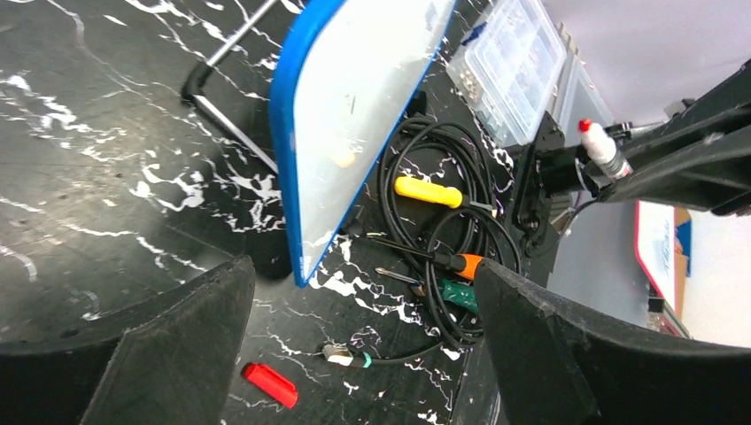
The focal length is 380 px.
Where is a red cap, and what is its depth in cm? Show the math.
Pixel: (261, 375)
Endpoints: (247, 365), (297, 400)
Size in the image = √((297 − 247)² + (400 − 365)²) = 61 px
Real size ≈ 4.5 cm
Depth = focal length × real size / size in the image = 380 × 4.5 / 61 = 28.0 cm
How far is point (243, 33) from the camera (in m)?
0.289
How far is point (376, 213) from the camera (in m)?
0.352
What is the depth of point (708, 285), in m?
1.506
